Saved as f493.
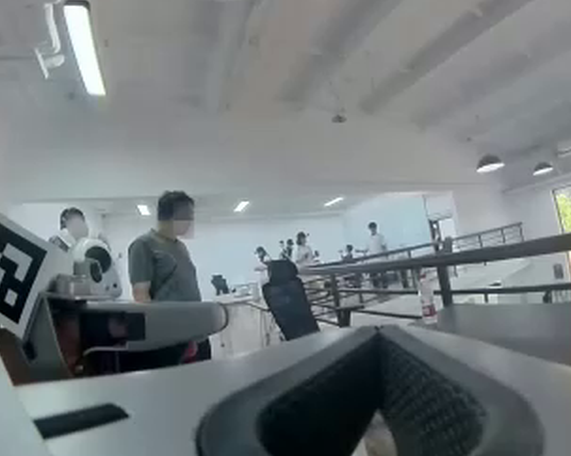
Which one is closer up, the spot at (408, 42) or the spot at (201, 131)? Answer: the spot at (408, 42)
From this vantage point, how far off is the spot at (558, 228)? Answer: 13.2 feet
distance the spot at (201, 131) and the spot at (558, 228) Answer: 22.5 feet
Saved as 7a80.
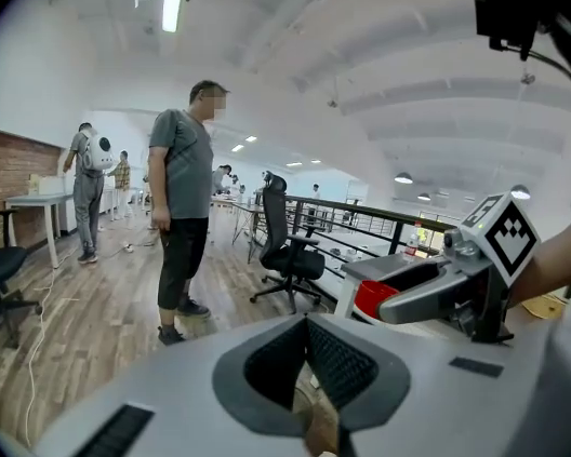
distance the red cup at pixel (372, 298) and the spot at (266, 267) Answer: 4.1 feet
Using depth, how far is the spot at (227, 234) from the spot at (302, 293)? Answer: 7.9 feet
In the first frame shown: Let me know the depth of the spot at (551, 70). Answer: 9.0 feet
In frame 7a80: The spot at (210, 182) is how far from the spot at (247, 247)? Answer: 6.6 feet
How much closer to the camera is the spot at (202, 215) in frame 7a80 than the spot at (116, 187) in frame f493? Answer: 9.1 feet
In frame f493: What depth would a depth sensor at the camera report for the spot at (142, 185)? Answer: 12.5 feet
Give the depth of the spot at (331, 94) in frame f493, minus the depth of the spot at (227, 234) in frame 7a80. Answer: 2.4 feet
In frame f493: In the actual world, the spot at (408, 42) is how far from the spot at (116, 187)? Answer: 14.1 feet
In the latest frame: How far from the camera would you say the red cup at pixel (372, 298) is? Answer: 0.5 feet
